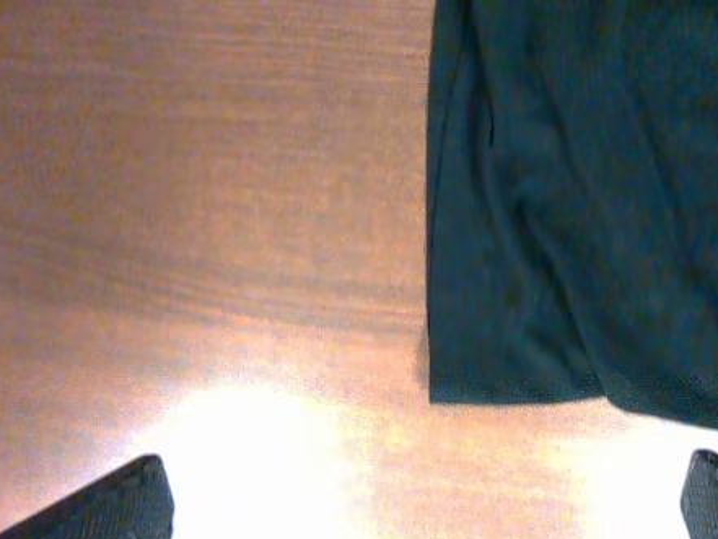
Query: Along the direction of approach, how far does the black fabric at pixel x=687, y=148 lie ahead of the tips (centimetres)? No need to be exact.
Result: 27
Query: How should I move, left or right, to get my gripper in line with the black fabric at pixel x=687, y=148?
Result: right
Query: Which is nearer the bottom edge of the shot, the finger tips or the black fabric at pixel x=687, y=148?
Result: the finger tips
